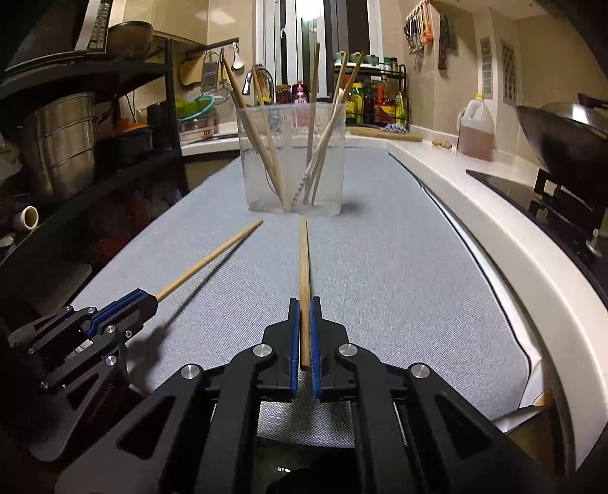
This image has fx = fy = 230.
1. What's the distance to the spot at <296, 196> from the camera position (centimetres)? Digits only.
32.3
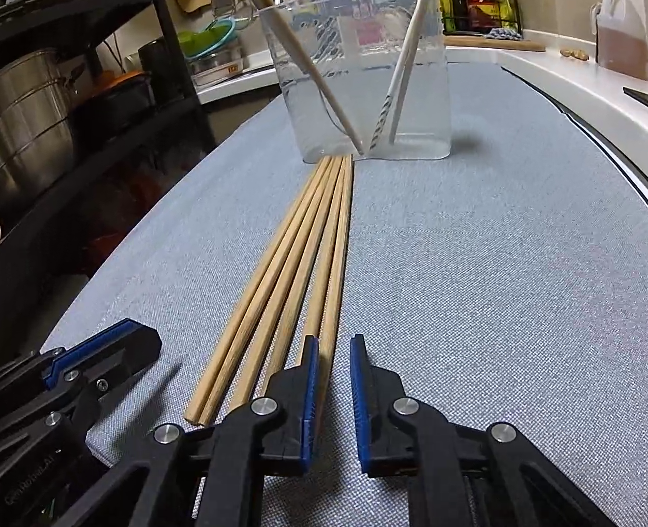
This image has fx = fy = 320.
2. What's the distance to the spot at <361, 359> from the camera position (centimetres)? Digits only.
10.6
